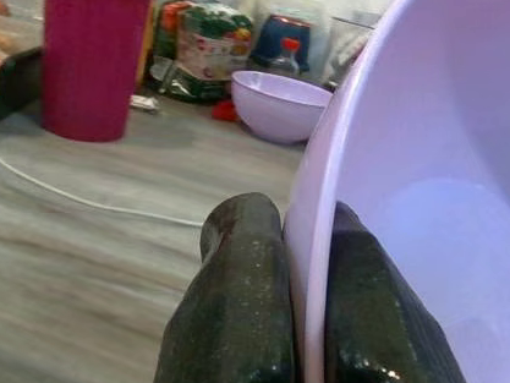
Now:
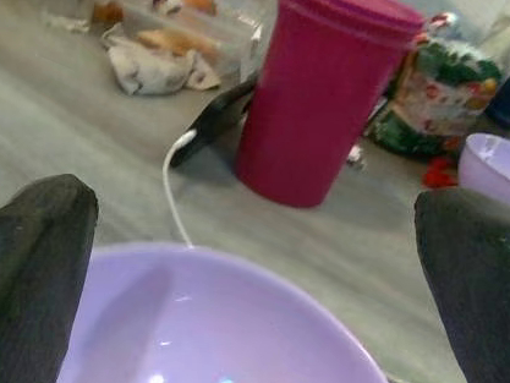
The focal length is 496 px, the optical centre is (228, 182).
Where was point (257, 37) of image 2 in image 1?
hidden
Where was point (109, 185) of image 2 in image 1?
out of view
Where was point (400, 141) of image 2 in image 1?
[190, 91]
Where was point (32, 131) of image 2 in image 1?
out of view
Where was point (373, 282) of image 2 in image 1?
[167, 176]
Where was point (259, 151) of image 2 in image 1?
[58, 101]
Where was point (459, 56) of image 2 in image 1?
[215, 14]
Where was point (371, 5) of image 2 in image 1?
out of view
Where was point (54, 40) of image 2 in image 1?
out of view
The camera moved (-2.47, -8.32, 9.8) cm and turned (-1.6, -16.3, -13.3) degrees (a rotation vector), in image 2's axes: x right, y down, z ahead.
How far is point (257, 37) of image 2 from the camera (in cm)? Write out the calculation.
In image 1: hidden, so can't triangulate
Estimated depth ≈ 57.6 cm
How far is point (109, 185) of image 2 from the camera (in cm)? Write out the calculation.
In image 1: out of view, so can't triangulate
Estimated depth ≈ 34.2 cm
